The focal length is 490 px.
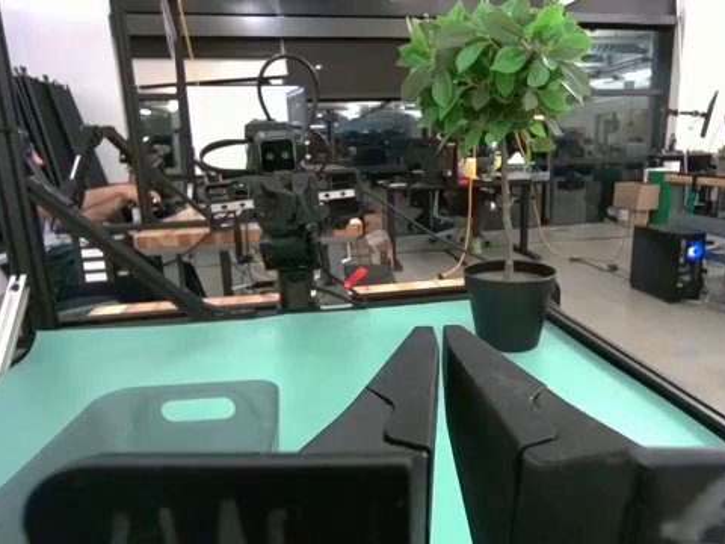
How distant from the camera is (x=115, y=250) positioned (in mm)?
711

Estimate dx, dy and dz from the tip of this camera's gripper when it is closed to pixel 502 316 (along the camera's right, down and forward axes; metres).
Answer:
(0.150, 0.036, 0.474)

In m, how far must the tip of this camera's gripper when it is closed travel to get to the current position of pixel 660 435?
0.400

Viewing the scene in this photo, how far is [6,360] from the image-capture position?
0.636m

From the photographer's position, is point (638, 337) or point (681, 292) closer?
point (638, 337)

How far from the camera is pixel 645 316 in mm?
2850

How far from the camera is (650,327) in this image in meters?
2.702

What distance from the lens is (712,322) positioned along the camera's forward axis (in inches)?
105.80

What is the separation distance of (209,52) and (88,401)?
4.363 meters

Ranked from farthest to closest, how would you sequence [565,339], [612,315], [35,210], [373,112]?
[373,112] > [612,315] > [35,210] > [565,339]

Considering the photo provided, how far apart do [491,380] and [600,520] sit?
3.8 cm

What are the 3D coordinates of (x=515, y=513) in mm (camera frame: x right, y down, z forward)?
(19, 30, 59)

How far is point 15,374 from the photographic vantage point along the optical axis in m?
0.610

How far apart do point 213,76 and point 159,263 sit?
3.159m

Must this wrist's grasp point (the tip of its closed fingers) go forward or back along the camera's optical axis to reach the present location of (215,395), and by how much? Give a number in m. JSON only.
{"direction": "forward", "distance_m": 0.284}

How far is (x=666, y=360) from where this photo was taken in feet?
7.599

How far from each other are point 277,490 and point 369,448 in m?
0.025

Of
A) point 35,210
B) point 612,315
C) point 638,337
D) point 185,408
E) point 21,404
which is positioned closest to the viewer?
point 185,408

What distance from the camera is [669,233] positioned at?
304.1 centimetres

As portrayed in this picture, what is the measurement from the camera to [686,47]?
449.4 cm

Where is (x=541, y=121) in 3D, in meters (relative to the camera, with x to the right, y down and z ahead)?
(0.199, -0.167, 0.529)

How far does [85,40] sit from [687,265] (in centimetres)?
427.3

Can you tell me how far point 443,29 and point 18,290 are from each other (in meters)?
0.627

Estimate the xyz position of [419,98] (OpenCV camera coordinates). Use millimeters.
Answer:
(66, -197, 556)

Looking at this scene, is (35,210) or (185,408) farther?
(35,210)

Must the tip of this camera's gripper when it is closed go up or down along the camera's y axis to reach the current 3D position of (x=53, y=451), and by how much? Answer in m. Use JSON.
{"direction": "down", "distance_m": 0.096}

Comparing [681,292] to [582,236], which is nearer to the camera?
[681,292]
